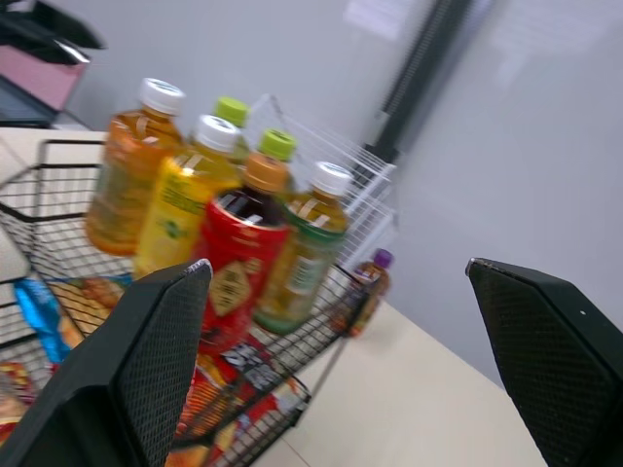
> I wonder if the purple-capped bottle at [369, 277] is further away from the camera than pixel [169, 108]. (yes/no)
Yes
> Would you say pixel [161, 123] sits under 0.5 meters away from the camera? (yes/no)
Yes
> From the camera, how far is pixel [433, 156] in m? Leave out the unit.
0.762
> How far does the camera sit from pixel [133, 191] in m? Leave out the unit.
0.304
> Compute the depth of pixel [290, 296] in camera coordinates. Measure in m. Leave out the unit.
0.332
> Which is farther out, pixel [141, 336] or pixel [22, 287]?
pixel [22, 287]
